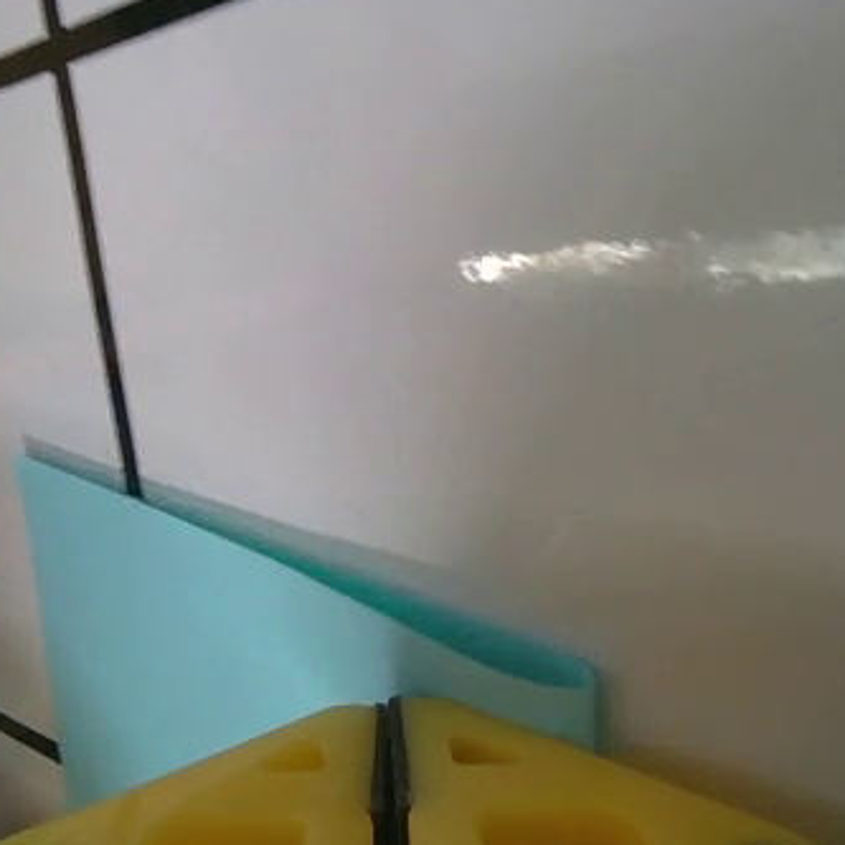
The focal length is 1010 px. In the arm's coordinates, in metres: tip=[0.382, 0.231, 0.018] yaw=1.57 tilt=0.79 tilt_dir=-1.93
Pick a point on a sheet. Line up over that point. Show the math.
Sheet: at (242, 615)
Spot straight below the gripper: (432, 728)
Gap right in the picture ≈ -0.027 m
Gap up in the picture ≈ 0.003 m
Picture right, in the arm's axes = (cos(yaw), sin(yaw)) = (cos(1.57), sin(1.57)) = (0.001, 1.000)
Picture up, in the arm's axes = (-sin(yaw), cos(yaw)) = (-1.000, 0.001)
Move = gap right × picture right + gap up × picture up = -0.027 × (0.001, 1.000) + 0.003 × (-1.000, 0.001) = (-0.003, -0.027) m
New position = tip + move = (0.382, 0.231) + (-0.003, -0.027) = (0.379, 0.204) m
Distance to move = √((-0.003)² + (-0.027)²) = 0.027 m
Already lined up (within 0.02 m)? 0.027 ≥ 0.02, so no
